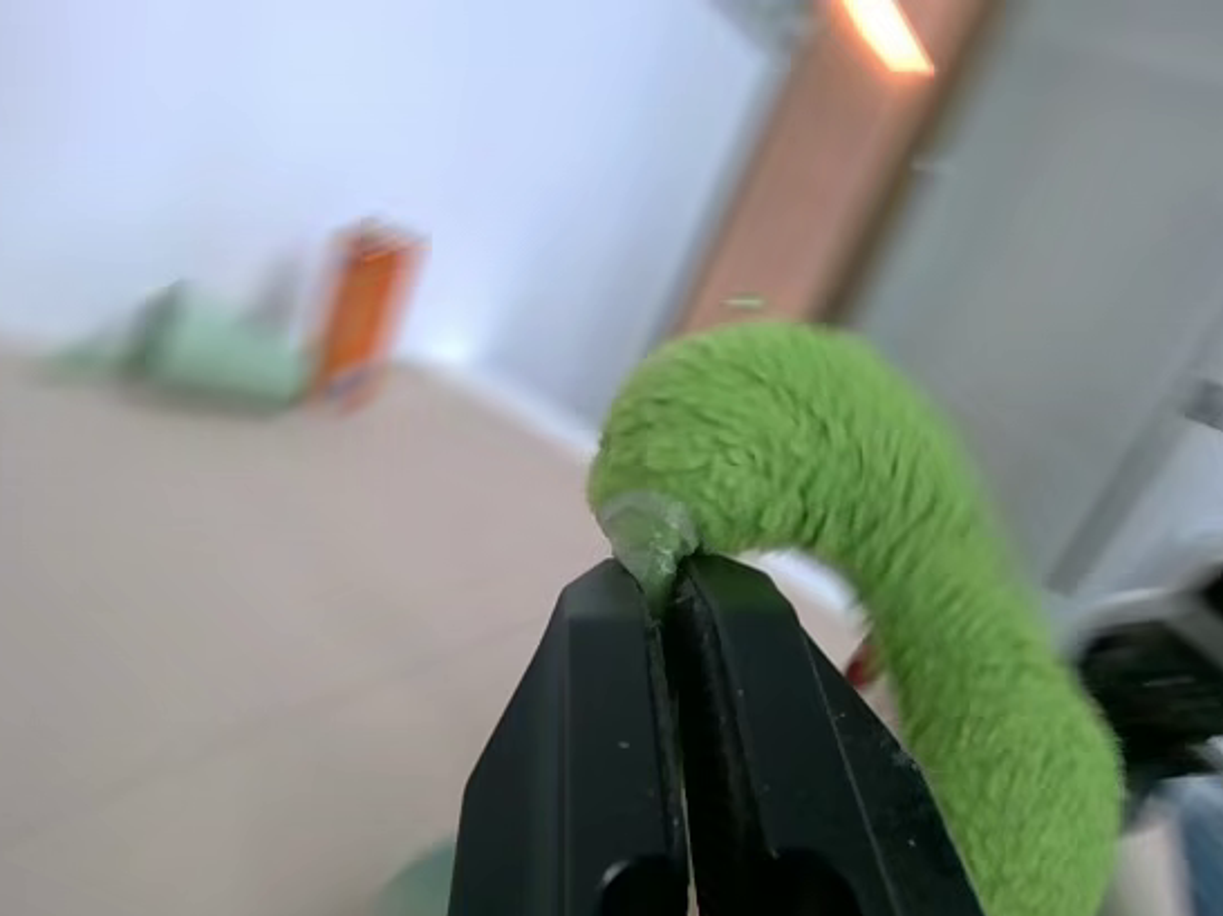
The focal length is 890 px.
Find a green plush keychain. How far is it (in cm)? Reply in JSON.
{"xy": [751, 437], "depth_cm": 9.5}
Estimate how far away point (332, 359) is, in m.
0.66
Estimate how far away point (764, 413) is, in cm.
9.7
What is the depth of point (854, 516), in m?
0.10
